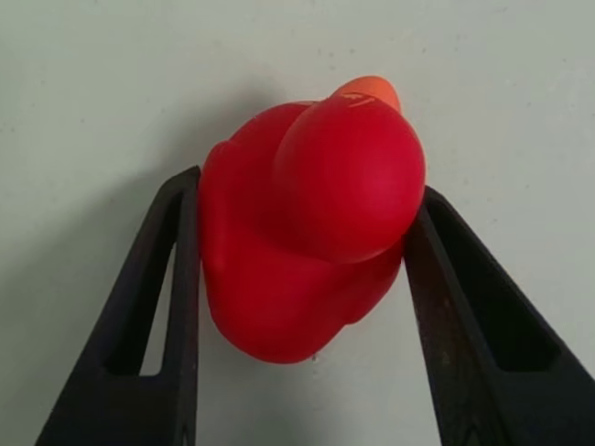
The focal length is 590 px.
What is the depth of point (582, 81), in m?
0.139
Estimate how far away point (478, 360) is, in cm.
8.7
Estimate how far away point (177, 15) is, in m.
0.128
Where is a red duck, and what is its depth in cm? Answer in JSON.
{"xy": [310, 222], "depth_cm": 10.6}
